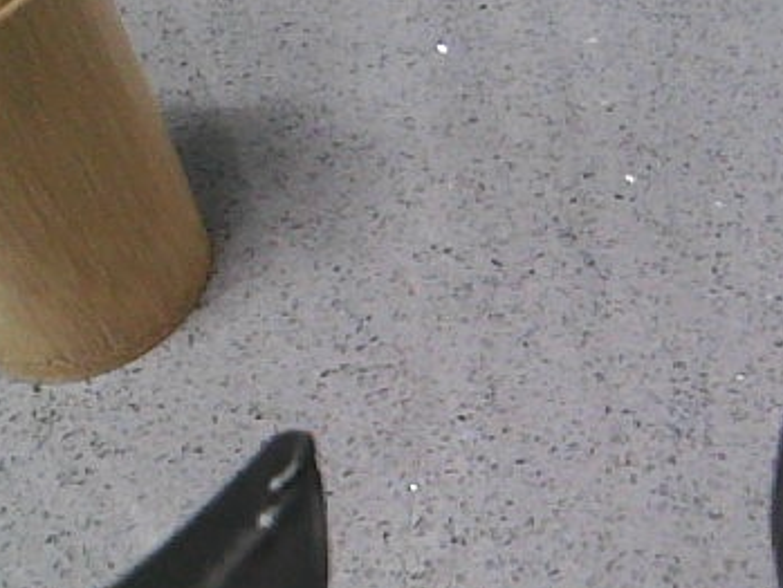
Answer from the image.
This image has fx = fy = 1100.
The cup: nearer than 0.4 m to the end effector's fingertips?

yes

